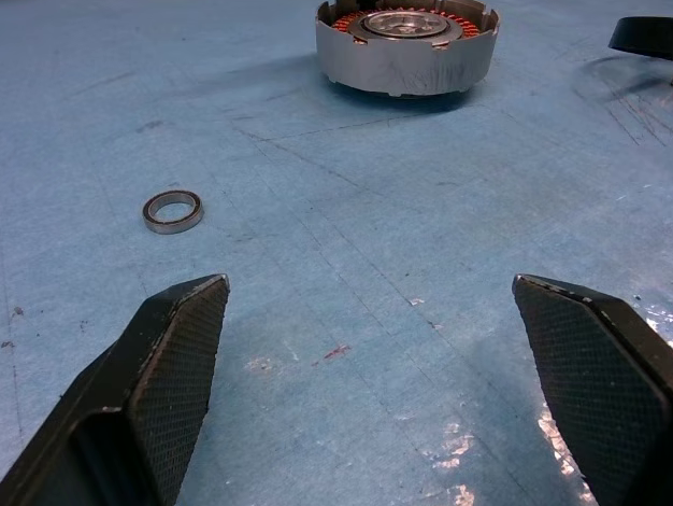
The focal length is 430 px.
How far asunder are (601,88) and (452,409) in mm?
223

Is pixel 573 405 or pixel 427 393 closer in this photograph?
pixel 573 405

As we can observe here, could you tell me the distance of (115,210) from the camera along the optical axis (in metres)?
0.15

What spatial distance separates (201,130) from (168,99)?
1.69 inches

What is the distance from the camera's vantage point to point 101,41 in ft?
0.95

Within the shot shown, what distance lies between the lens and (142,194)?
16.1 cm

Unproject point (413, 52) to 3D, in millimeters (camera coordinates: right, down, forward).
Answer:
(35, -91, 191)

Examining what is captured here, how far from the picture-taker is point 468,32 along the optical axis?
21.7cm

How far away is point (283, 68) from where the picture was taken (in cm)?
25.3

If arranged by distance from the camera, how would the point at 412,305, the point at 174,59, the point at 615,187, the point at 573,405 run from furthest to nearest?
the point at 174,59, the point at 615,187, the point at 412,305, the point at 573,405

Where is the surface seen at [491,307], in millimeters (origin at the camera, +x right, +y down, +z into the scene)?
(45, 16, 124)

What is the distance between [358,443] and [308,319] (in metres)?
0.04

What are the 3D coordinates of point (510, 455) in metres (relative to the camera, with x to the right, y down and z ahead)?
(0.038, 0.045, 0.093)

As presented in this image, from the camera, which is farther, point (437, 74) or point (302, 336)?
point (437, 74)

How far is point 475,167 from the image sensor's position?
7.00 inches

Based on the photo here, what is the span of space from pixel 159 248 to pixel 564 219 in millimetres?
143

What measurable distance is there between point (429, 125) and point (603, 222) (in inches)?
3.44

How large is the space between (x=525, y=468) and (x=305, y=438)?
48 millimetres

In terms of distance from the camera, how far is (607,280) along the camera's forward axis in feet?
0.44

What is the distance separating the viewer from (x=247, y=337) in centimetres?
11.4

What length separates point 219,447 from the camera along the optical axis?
9.4cm

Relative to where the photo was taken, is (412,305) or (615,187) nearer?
(412,305)

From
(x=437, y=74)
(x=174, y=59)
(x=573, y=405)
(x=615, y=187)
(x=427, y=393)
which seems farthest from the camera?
(x=174, y=59)
